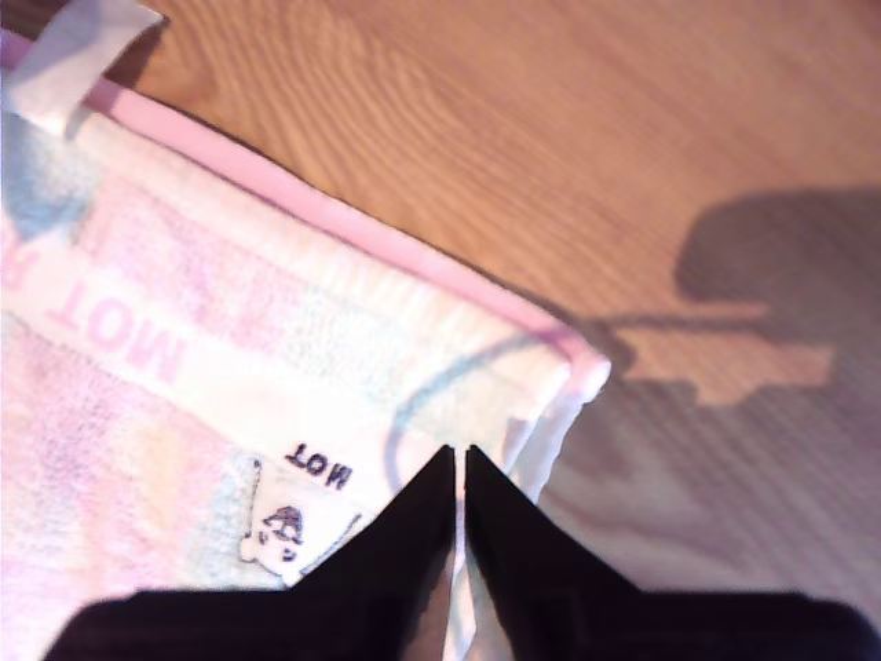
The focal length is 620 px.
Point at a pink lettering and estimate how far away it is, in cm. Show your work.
Pixel: (152, 344)
Endpoints: (135, 340), (179, 362)
Apparent size = √((179 − 135)² + (362 − 340)²) = 49 px
Physical size ≈ 1.5 cm
Distance from the camera = focal length × physical size / apparent size = 620 × 1.5 / 49 = 19.0 cm
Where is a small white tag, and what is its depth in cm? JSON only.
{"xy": [90, 33], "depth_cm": 19.6}
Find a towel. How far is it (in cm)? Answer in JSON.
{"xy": [240, 361], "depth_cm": 18.0}
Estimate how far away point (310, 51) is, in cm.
18.5
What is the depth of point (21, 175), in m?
0.19
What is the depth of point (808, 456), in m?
0.16
